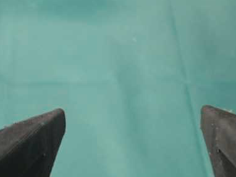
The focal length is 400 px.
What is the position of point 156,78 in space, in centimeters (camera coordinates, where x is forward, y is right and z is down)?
(54.1, 5.2, -1.4)

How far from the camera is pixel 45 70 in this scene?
1.744 feet

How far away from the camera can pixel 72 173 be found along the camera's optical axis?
1.501 ft

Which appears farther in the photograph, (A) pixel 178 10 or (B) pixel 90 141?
(A) pixel 178 10

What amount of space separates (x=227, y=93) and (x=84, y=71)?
193mm

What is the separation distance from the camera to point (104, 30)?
0.577m

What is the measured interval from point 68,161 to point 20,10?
9.58 inches

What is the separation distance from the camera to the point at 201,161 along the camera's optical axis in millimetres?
479

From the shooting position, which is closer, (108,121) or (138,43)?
(108,121)

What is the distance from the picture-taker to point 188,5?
619mm

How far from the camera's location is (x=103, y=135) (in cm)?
48.8

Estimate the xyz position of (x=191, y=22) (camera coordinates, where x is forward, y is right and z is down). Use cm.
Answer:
(60.0, 11.0, -9.9)

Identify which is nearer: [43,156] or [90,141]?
[43,156]

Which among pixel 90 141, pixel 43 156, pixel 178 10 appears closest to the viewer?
pixel 43 156

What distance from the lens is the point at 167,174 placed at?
46.6 cm

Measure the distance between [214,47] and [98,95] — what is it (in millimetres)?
188

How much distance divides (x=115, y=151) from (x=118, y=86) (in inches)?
3.72

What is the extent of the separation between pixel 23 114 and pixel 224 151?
0.396 m

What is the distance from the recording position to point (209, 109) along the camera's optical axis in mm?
144

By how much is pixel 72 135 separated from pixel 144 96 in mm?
108

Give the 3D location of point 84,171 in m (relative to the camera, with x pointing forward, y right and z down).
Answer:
(0.460, -0.039, 0.095)

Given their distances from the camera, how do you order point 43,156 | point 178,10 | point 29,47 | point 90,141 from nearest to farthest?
point 43,156 → point 90,141 → point 29,47 → point 178,10

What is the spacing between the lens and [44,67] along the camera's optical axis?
1.753 feet
